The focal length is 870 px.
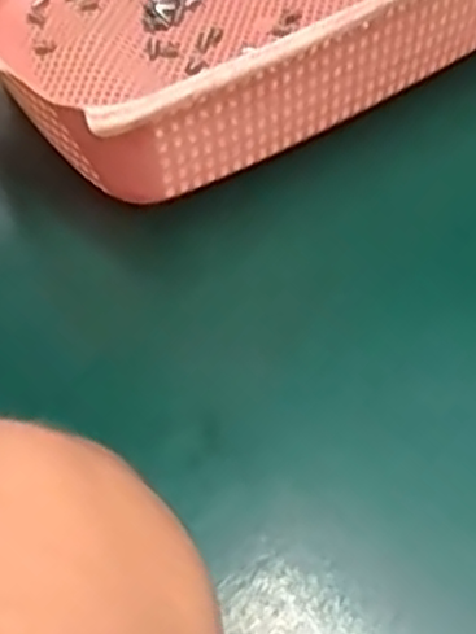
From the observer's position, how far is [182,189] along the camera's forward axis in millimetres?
366

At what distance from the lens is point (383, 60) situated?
366mm

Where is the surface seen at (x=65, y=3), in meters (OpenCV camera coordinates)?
(-0.087, -0.161, 0.467)

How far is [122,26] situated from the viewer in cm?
45.1

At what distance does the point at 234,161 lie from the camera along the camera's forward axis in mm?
367

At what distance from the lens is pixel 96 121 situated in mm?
305

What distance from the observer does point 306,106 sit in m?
0.364

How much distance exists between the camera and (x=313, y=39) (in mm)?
321

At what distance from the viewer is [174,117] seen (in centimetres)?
33.0

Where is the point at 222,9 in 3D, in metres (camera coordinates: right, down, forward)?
(-0.006, -0.158, 0.458)

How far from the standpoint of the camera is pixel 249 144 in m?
0.363

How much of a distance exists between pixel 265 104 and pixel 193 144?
0.032m

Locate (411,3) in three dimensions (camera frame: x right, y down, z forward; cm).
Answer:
(7.0, -12.5, 34.6)
